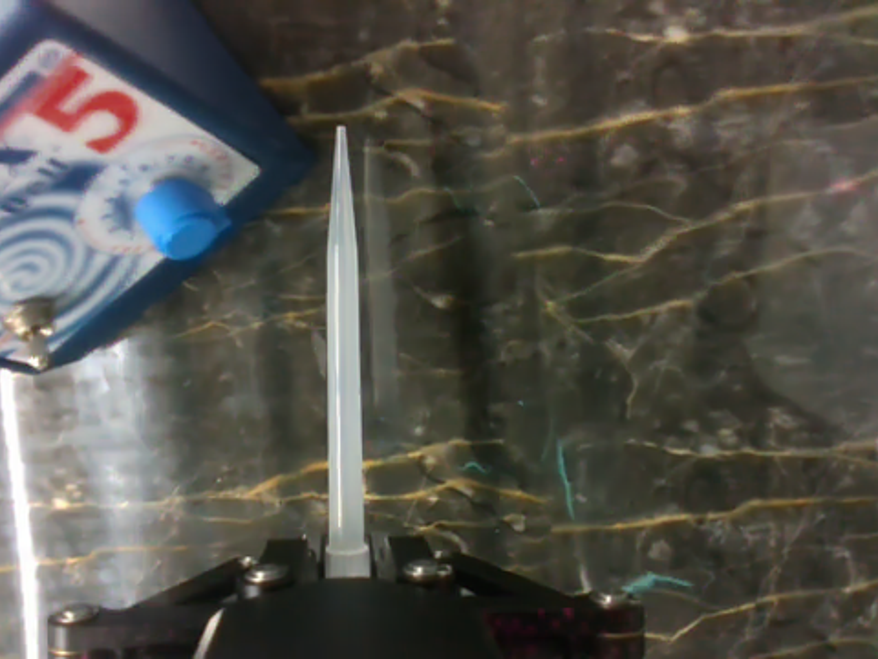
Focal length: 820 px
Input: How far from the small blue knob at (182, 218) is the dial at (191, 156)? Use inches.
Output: Close to 0.8 in.
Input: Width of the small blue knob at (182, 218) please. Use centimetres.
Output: It measures about 2.2 cm.
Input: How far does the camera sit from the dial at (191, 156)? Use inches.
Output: Roughly 9.4 in from the viewpoint.
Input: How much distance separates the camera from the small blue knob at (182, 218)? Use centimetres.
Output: The depth is 23.4 cm.
